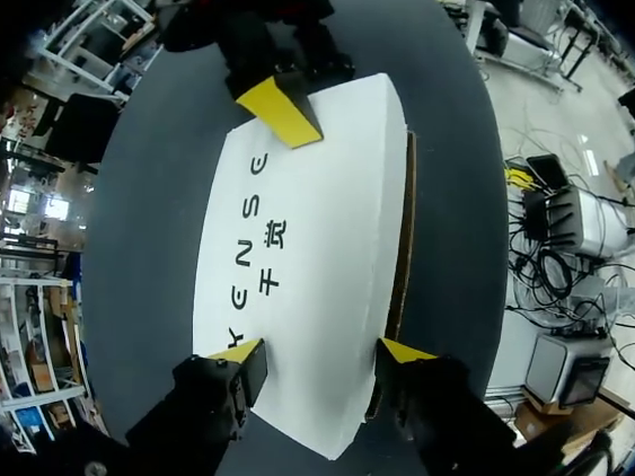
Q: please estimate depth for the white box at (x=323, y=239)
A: About 110 mm.
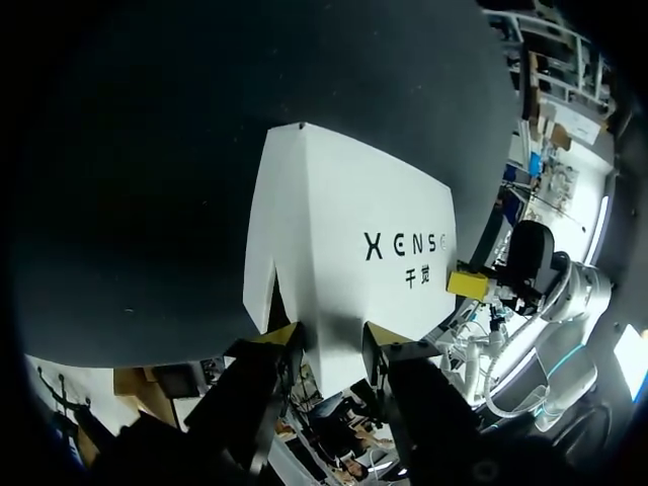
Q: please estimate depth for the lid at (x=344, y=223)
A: About 107 mm.
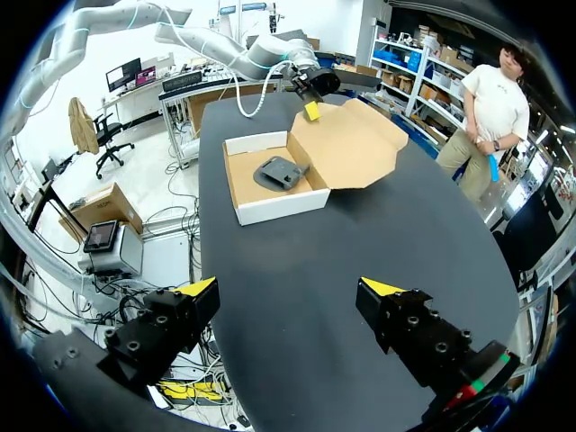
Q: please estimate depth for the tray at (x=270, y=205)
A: About 268 mm.
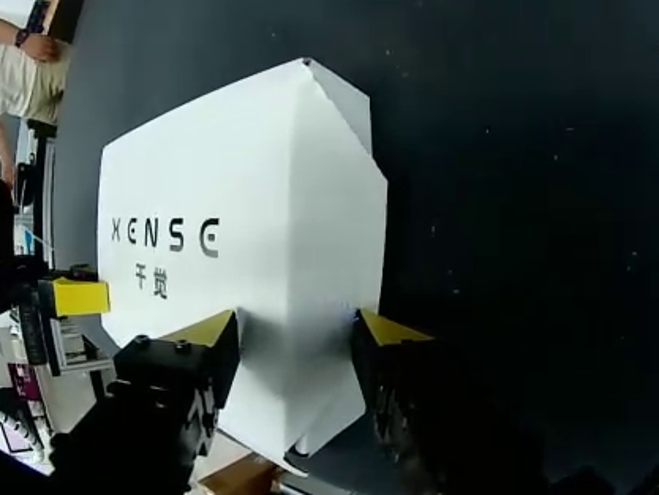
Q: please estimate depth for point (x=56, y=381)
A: About 1949 mm.
